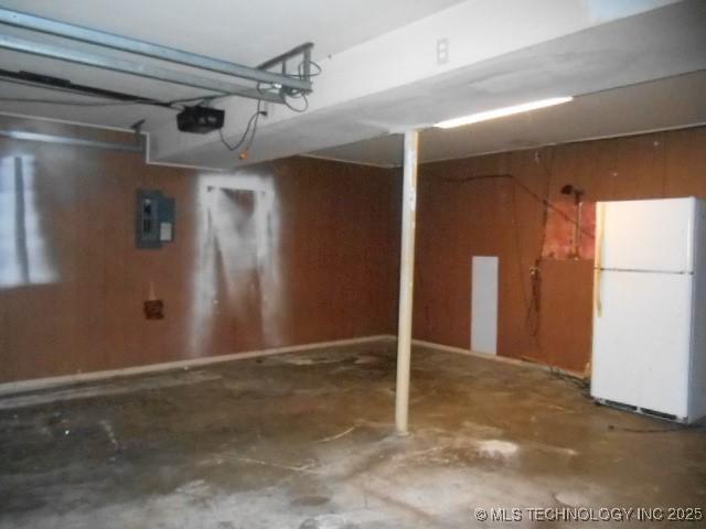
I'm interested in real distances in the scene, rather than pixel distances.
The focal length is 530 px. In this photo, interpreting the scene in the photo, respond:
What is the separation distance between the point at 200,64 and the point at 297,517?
2.43m

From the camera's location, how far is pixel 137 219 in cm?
560

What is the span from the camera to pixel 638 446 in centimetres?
372

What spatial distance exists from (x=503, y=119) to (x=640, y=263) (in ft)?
5.55

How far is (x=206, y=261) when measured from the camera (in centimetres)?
614

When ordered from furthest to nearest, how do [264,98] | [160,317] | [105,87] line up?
[160,317] → [105,87] → [264,98]

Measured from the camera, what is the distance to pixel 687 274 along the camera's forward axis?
13.6ft

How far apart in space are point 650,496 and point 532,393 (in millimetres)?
2006

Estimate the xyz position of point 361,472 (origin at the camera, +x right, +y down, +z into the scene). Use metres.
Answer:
(0.05, 1.28, 3.26)

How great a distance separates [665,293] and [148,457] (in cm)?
406

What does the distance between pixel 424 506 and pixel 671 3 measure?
2523 millimetres

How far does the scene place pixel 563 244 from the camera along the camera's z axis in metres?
5.91

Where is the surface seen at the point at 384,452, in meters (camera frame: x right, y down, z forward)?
(0.21, 1.27, 3.56)

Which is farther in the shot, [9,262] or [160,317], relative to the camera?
[160,317]

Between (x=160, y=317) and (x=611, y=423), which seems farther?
(x=160, y=317)

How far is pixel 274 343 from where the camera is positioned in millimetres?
6742

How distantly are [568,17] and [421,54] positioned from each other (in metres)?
0.78

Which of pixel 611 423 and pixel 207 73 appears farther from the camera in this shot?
pixel 611 423

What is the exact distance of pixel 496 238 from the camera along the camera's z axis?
657cm

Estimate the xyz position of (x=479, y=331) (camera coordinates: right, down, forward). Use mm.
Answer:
(1614, 853, 6750)

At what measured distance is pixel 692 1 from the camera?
175 cm

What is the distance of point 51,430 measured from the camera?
12.8ft

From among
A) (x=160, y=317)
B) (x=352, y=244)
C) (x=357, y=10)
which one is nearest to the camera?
(x=357, y=10)
